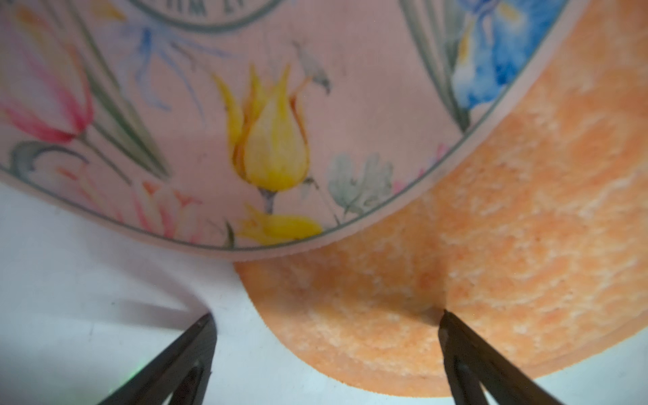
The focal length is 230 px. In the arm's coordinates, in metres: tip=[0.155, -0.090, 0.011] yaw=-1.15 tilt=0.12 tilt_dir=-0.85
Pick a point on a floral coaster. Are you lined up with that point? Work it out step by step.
Floral coaster: at (245, 122)
Where the gripper would land: (323, 324)
Gap right in the picture ≈ -0.021 m
Gap up in the picture ≈ 0.077 m
Picture right, in the arm's axes = (cos(yaw), sin(yaw)) = (cos(-1.15), sin(-1.15)) = (0.408, -0.913)
Picture up, in the arm's axes = (-sin(yaw), cos(yaw)) = (0.913, 0.408)
Move = gap right · picture right + gap up · picture up = -0.021 · (0.408, -0.913) + 0.077 · (0.913, 0.408) = (0.062, 0.051) m
Target = tip + move = (0.155, -0.090) + (0.062, 0.051) = (0.217, -0.039) m
Length of the move = √(0.062² + 0.051²) = 0.080 m
Lined up (within 0.02 m)? 0.080 ≥ 0.02, so no
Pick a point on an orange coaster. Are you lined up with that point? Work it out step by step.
Orange coaster: at (490, 228)
Where the gripper would land: (323, 324)
Gap right in the picture ≈ 0.060 m
Gap up in the picture ≈ 0.042 m
Picture right, in the arm's axes = (cos(yaw), sin(yaw)) = (cos(-1.15), sin(-1.15)) = (0.408, -0.913)
Picture up, in the arm's axes = (-sin(yaw), cos(yaw)) = (0.913, 0.408)
Move = gap right · picture right + gap up · picture up = 0.060 · (0.408, -0.913) + 0.042 · (0.913, 0.408) = (0.063, -0.038) m
Target = tip + move = (0.155, -0.090) + (0.063, -0.038) = (0.218, -0.128) m
Length of the move = √(0.063² + (-0.038)²) = 0.074 m
Lined up (within 0.02 m)? 0.074 ≥ 0.02, so no
